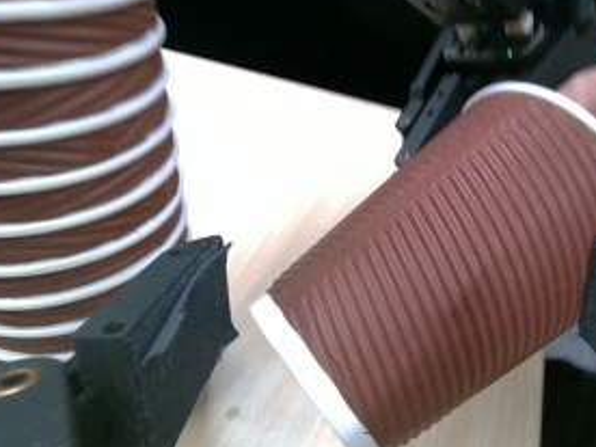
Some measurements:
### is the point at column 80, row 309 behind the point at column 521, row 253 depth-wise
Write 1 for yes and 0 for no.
1

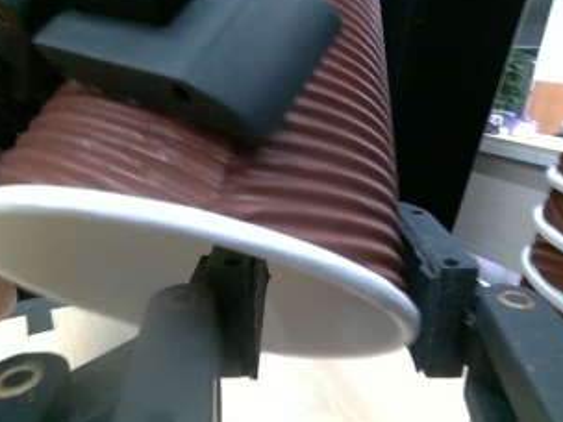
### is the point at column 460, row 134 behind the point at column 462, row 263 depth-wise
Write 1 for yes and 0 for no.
1

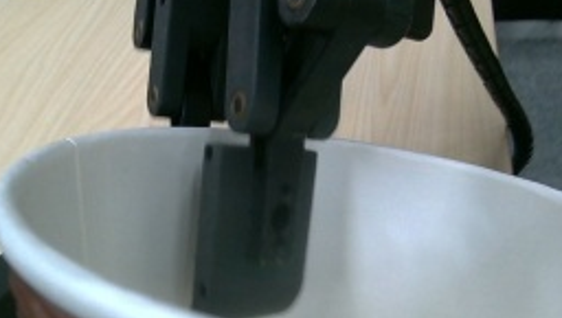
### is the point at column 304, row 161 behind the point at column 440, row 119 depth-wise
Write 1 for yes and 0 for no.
0

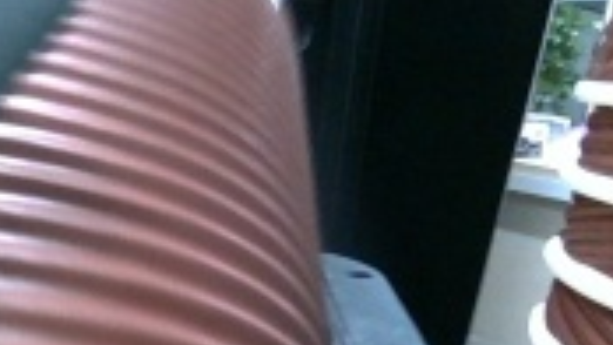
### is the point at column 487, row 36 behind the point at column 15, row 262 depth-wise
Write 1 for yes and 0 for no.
1

